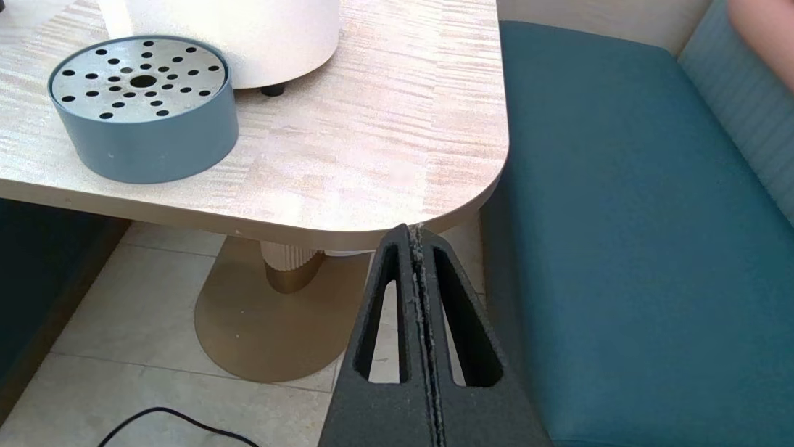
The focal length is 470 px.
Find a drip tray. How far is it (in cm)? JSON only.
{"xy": [143, 107], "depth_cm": 30.5}
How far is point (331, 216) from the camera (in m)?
0.325
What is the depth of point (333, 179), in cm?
35.0
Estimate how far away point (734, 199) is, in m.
0.872
